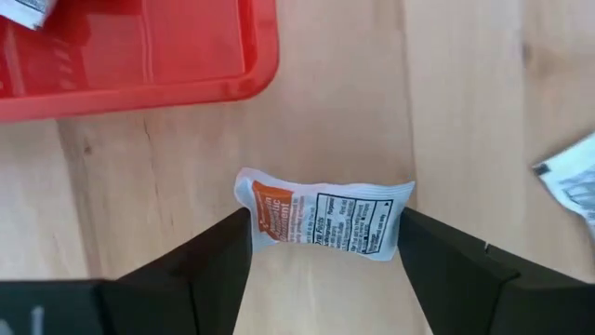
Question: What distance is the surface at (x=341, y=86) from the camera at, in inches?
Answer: 4.7

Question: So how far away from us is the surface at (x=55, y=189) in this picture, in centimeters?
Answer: 11.9

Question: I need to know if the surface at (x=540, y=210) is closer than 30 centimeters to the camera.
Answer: Yes.

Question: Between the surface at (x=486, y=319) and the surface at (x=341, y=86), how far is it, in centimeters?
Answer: 8.9

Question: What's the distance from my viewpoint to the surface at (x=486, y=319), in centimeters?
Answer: 6.3

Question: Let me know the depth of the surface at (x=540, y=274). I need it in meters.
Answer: 0.061

